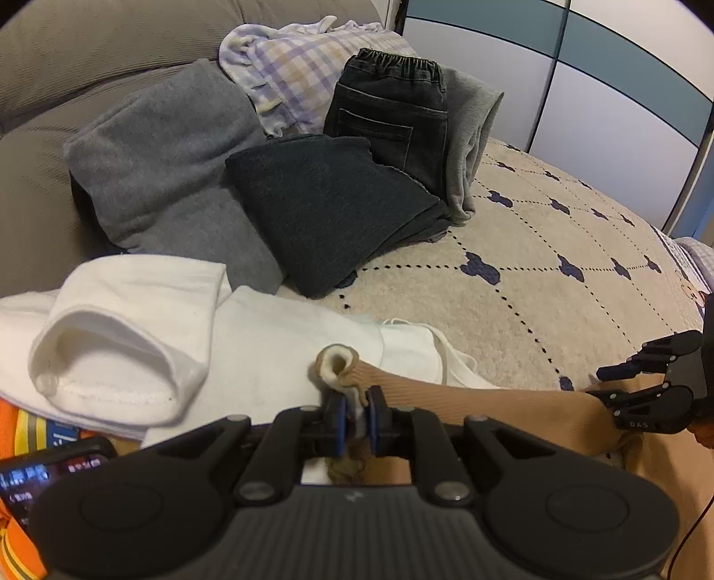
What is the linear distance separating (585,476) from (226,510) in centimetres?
7.5

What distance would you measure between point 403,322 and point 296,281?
117 mm

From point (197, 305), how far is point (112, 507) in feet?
0.339

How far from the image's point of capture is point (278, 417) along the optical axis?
0.094 metres

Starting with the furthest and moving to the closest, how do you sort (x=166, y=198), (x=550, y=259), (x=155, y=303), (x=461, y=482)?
(x=550, y=259) > (x=166, y=198) > (x=155, y=303) > (x=461, y=482)

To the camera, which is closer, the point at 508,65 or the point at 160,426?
the point at 160,426

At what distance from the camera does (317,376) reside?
15.0 cm

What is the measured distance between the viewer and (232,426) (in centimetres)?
8.6

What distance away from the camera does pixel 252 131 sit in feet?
1.026

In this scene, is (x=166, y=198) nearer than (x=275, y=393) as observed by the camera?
No

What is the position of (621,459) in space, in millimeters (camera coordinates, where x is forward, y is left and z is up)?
(241, -279, -152)

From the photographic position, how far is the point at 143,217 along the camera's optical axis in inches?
9.69

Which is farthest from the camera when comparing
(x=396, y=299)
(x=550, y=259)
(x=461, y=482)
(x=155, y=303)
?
(x=550, y=259)

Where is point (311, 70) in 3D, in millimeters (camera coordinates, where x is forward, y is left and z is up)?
(446, 72, 408)

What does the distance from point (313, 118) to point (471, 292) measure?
0.382 metres

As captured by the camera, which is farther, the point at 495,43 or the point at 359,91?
the point at 495,43

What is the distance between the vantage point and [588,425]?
0.785 ft

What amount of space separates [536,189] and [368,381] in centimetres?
81.4

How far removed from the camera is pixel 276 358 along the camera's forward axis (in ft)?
0.481

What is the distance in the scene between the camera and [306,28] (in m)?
0.480

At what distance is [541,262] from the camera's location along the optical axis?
47.7cm

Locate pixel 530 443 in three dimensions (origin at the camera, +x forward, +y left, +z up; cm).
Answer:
(7.4, -4.6, -3.4)

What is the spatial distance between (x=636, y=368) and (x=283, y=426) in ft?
1.162
